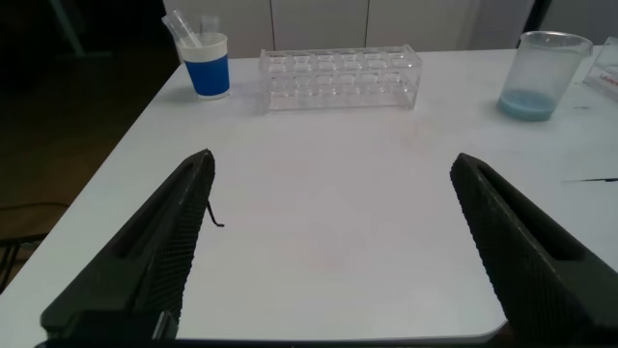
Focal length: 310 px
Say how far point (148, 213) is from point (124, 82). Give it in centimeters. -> 286.5 cm
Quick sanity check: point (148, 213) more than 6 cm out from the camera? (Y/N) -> Y
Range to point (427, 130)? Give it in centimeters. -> 43.6 cm
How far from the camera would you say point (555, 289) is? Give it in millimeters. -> 67 mm
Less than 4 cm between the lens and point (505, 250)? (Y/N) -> N
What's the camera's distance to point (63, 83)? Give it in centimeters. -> 250.2 cm
